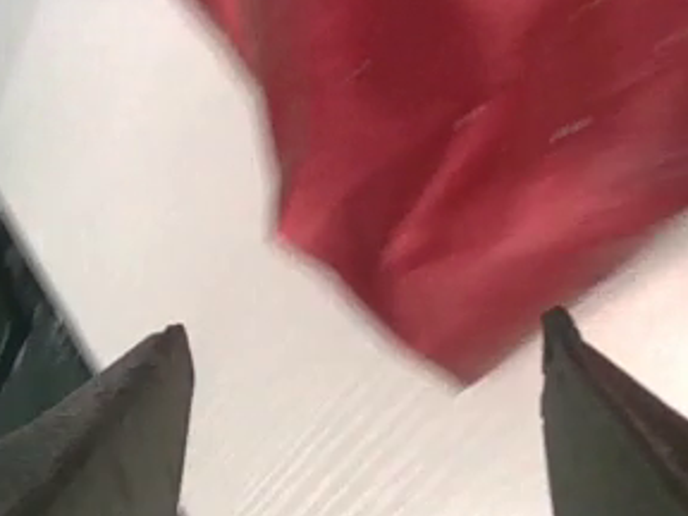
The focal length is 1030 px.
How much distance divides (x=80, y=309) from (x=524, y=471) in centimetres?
18.3

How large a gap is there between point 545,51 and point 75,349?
0.234m

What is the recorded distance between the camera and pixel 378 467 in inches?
10.61

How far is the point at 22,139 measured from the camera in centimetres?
37.1

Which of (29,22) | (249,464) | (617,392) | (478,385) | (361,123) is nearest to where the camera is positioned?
(617,392)

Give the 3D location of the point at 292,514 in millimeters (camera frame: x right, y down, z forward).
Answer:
(-14, 73, 296)

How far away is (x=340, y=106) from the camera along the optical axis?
20.7cm

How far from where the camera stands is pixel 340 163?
21.0 centimetres

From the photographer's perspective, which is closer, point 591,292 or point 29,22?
point 591,292

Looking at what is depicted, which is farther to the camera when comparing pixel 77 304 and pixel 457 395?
pixel 77 304

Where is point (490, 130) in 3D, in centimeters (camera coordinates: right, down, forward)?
(2.9, -2.5, 19.9)

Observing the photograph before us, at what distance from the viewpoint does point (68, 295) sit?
36.3 cm

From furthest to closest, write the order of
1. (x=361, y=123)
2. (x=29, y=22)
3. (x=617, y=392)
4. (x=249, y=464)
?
(x=29, y=22) → (x=249, y=464) → (x=361, y=123) → (x=617, y=392)

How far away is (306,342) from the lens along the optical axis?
28.2 centimetres

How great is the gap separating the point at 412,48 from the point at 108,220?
16.9cm

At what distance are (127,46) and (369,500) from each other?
15.6cm

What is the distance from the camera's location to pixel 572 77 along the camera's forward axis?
0.600 feet

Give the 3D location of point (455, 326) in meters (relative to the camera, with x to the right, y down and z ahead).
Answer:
(0.024, 0.015, 0.224)

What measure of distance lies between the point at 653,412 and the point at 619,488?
1.2 centimetres

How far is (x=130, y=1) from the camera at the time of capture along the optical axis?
1.039 ft

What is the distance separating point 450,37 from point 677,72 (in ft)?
0.151

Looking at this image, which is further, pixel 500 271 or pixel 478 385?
pixel 478 385

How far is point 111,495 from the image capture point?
0.339ft
